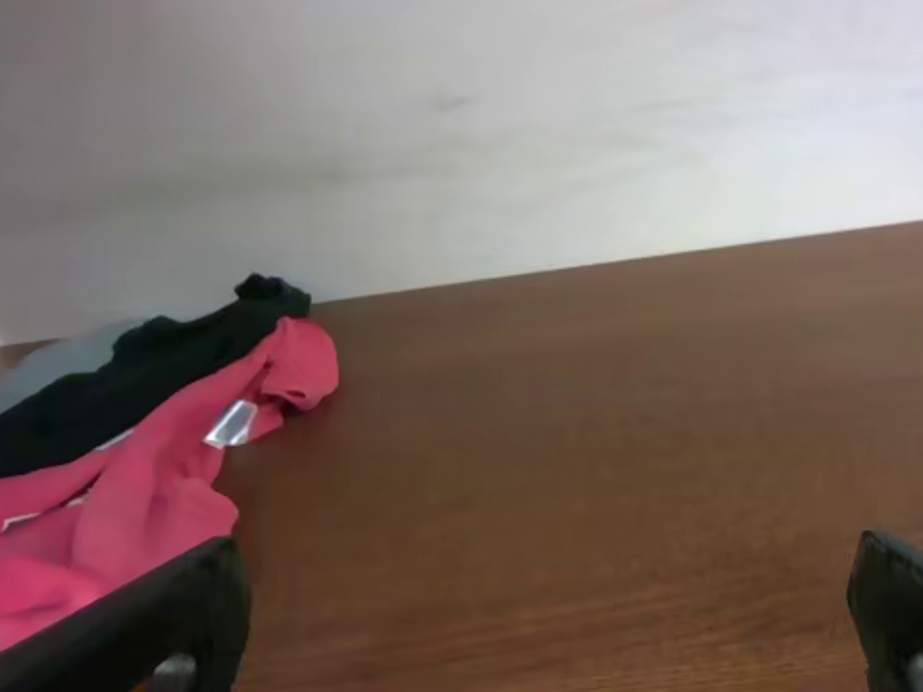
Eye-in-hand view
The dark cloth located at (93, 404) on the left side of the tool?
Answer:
yes
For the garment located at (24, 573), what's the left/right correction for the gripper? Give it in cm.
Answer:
left 20.5 centimetres
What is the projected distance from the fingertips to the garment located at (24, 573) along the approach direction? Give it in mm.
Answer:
105 millimetres
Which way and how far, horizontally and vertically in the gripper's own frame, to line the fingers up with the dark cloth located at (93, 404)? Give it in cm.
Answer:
left 30.6 centimetres, then down 14.3 centimetres
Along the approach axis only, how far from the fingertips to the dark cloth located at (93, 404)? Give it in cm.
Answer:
28.1 centimetres
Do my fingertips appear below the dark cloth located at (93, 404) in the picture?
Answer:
yes
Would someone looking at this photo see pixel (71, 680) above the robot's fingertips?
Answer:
no
